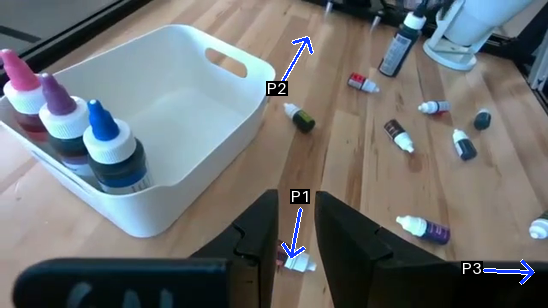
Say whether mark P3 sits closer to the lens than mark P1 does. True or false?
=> True
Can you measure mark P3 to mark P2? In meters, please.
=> Roughly 0.525 m
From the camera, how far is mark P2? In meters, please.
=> Roughly 0.506 m
